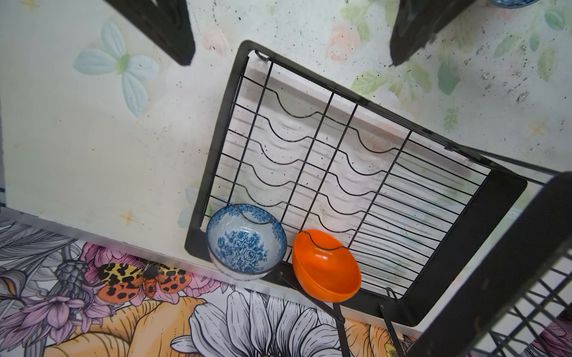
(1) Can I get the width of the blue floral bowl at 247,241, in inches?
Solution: 4.5 inches
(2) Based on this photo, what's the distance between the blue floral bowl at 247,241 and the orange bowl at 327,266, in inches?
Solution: 5.4 inches
